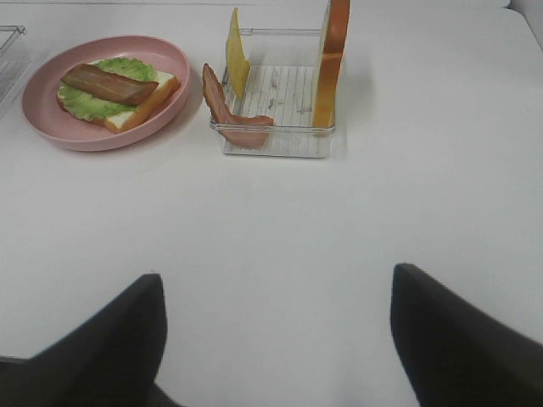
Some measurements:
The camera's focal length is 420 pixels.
**Question:** how far is the bread slice at (336, 17) away from the gripper tips
Roughly is fine.
**Answer:** I'd put it at 0.36m.

